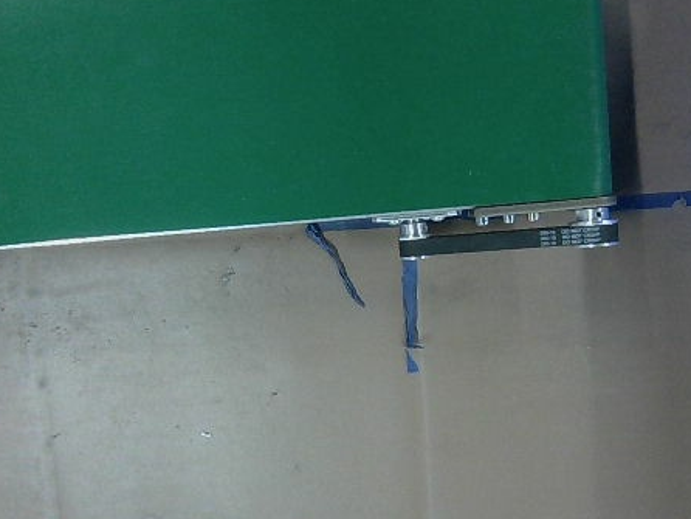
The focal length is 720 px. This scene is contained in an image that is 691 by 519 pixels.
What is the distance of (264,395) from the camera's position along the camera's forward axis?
1.568 ft

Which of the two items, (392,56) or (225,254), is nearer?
(392,56)

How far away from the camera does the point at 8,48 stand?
401mm

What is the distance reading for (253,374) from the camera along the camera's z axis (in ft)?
1.57

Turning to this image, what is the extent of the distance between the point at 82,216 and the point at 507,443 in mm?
298

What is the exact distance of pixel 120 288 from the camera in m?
0.48

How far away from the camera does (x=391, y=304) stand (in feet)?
1.54

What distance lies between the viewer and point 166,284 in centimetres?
47.6

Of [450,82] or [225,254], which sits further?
[225,254]

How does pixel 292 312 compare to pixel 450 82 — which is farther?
pixel 292 312

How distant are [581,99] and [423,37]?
0.09 metres

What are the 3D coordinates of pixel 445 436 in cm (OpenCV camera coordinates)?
(6.7, 11.8, 47.4)

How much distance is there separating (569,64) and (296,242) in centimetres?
19.8

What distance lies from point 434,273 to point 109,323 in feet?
0.70

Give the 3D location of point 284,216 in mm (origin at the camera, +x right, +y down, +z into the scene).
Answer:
(-33, -24, 398)

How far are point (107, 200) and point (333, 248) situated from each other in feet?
0.46

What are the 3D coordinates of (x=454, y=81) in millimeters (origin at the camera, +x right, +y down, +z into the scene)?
(59, -96, 390)

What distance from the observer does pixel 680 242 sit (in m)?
0.46

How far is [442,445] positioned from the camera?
47.5 cm

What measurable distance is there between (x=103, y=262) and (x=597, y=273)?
1.054 feet

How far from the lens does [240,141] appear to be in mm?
397
